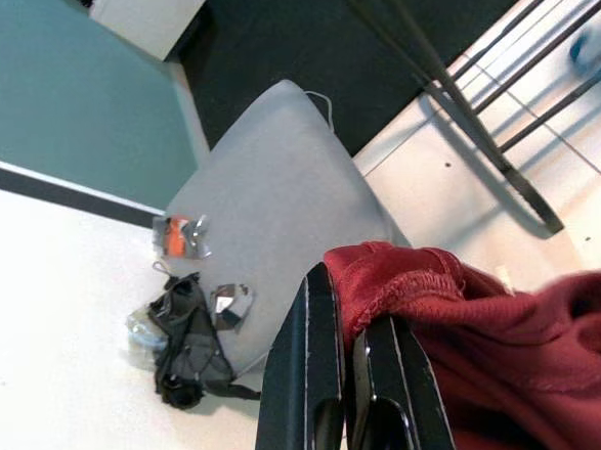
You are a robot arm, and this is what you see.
i need the depth for the surface at 344,186
No need to be exact. Tell me briefly. Answer: Looks like 79 centimetres.
Which one is closer up, the surface at 525,103 or the surface at 310,310? Answer in a sentence. Answer: The surface at 310,310 is nearer.
How long would a straight line from the surface at 270,306 to the surface at 525,103 be? No need to be exact. Tell me briefly. Answer: Estimated: 76 centimetres.
The surface at 270,306 is less than 200 centimetres from camera, true? True or false? Answer: true
